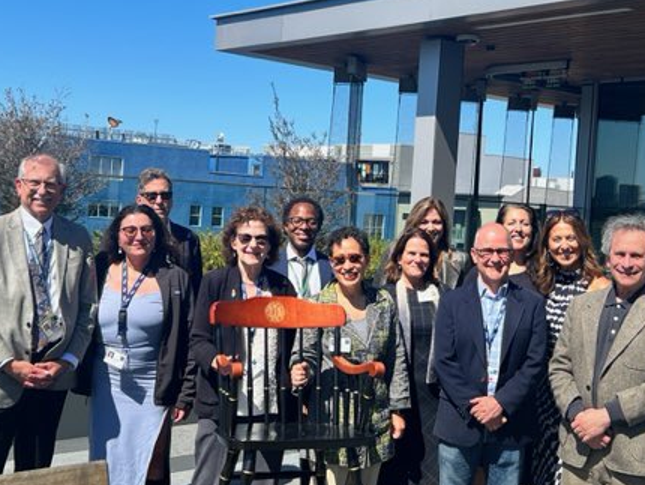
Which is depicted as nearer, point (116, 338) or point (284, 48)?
point (116, 338)

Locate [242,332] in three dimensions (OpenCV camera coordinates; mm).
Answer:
(-392, 440, 4236)

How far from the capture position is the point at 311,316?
3746 mm

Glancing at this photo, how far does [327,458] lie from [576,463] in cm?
119

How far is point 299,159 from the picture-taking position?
15.5 m

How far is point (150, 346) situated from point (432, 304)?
151cm

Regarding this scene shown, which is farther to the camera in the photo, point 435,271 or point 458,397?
point 435,271

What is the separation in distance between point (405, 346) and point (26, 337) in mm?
1882

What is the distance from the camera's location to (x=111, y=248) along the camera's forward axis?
4.69 meters

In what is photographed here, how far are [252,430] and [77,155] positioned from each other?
106 ft

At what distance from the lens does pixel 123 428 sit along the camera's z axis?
4.60 meters

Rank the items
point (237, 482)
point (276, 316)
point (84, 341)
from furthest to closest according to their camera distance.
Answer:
point (237, 482) → point (84, 341) → point (276, 316)

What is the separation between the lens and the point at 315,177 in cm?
1491

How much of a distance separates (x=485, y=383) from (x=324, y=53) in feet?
30.2

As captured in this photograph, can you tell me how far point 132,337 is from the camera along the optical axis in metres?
4.53

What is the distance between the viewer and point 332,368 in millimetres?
4130

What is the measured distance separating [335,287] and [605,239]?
4.37ft

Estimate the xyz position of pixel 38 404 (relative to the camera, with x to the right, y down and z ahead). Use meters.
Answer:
(-1.44, 0.82, 4.42)

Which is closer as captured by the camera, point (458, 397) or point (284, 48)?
point (458, 397)

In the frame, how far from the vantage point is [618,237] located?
3.76 m

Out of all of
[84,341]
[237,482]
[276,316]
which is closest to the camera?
[276,316]

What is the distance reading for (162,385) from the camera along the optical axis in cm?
454

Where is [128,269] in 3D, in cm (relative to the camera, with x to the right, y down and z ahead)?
(-103, 14, 462)
